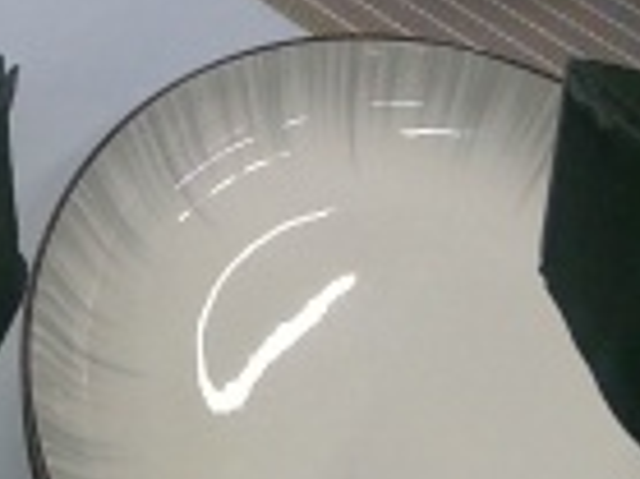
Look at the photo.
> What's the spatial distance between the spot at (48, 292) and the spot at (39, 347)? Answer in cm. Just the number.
1.4
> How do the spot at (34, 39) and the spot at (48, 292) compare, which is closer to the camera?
spot at (48, 292)
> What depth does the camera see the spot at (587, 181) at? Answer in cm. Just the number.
10.4
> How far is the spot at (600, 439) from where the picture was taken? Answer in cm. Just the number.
24.5
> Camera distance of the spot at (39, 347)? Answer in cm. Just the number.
19.6
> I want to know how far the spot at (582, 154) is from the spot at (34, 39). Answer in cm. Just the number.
22.4
